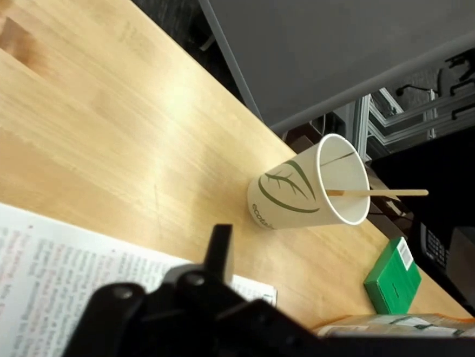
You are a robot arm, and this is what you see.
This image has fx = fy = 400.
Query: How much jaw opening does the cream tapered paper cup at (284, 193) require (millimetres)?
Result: 74 mm
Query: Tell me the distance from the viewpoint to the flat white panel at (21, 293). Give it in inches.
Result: 10.1 in
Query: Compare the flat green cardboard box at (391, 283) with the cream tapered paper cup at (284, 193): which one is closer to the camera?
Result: the cream tapered paper cup
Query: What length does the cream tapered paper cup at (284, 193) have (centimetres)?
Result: 12.4 cm
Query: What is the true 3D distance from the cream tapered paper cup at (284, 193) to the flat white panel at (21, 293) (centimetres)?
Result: 22.4 cm
